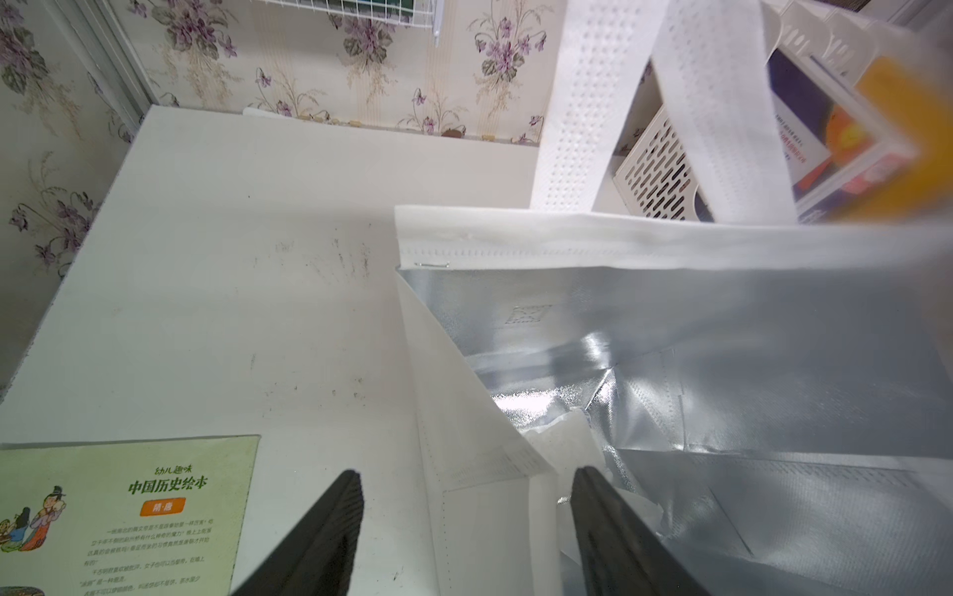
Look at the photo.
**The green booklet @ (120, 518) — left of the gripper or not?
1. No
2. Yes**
2.

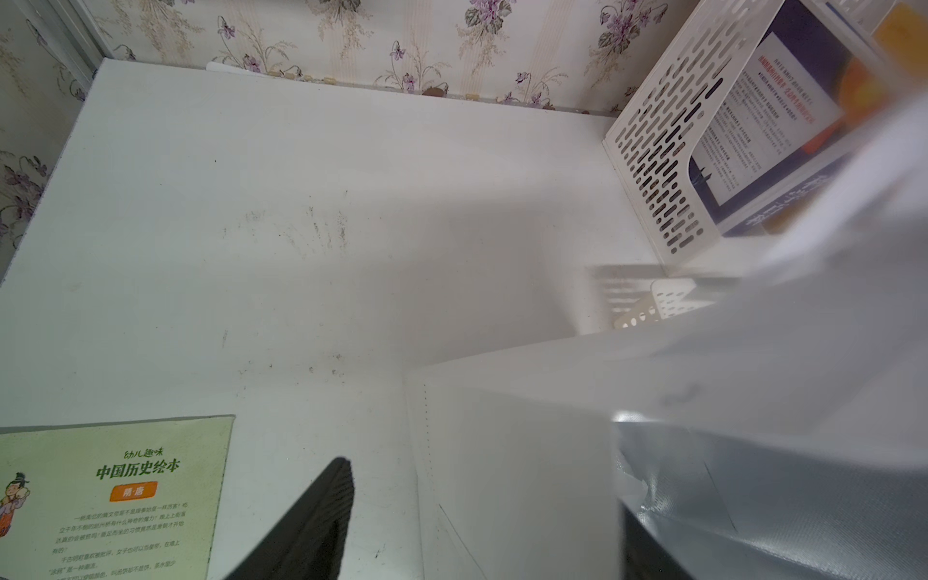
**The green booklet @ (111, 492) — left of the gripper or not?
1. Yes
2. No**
1.

